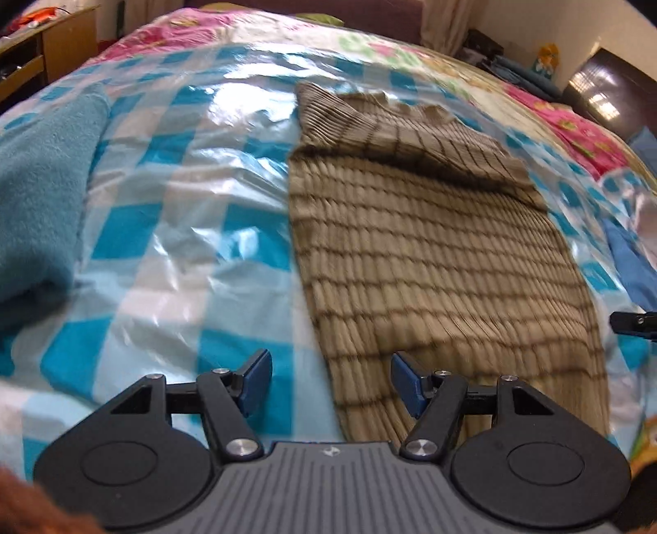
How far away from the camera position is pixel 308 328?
19.0 centimetres

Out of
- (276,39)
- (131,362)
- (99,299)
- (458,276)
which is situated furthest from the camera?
(276,39)

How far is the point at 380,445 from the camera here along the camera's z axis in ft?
0.20

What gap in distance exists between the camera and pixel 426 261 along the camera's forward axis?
0.810 feet

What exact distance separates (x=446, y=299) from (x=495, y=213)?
0.17 m

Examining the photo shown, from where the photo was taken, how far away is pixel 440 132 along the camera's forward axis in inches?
15.85

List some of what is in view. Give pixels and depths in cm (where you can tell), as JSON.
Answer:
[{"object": "brown striped knit garment", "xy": [431, 255], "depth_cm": 25.2}, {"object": "blue-checked plastic sheet", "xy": [185, 214], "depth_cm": 21.5}, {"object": "teal cloth", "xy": [37, 185]}]

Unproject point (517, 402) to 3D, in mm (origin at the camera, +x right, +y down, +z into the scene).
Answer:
(60, 38, 80)

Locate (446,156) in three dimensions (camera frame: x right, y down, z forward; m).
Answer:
(0.135, -0.151, 0.317)

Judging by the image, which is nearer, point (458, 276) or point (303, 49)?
point (458, 276)

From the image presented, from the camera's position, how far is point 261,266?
0.21 metres

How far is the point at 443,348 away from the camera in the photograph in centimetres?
18.4

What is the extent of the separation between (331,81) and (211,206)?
0.36 metres

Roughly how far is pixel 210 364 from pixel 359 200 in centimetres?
18.8

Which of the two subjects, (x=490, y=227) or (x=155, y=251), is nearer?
(x=155, y=251)

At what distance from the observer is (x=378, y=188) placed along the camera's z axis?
282 millimetres

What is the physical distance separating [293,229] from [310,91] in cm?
22.1

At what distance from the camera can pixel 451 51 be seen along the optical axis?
1504 mm
